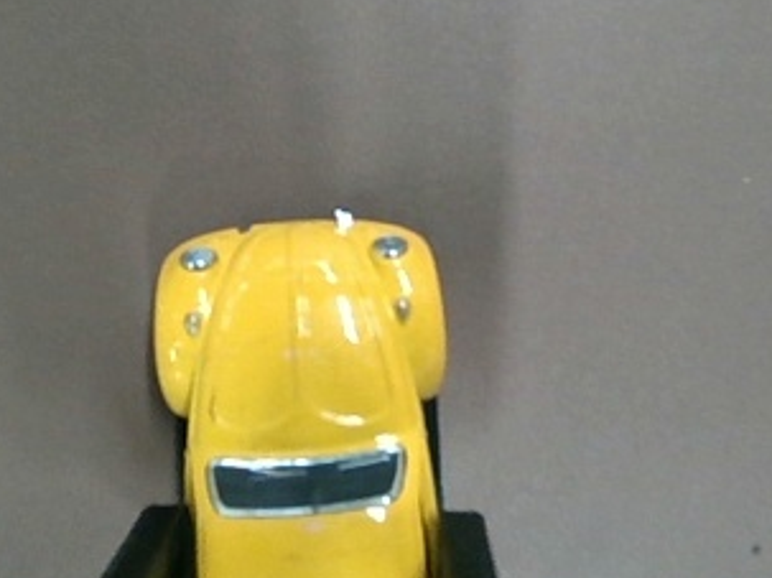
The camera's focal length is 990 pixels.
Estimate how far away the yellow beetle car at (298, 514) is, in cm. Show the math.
Physical span: about 3.5 cm
Edge pixels: (192, 514), (436, 514)
Span in the image = 436 - 192 = 244 px
Distance = focal length * physical span / span in the image = 990 * 3.5 / 244 = 14.2 cm
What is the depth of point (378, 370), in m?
0.141
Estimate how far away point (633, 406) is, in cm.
17.9
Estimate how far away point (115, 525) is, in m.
0.174
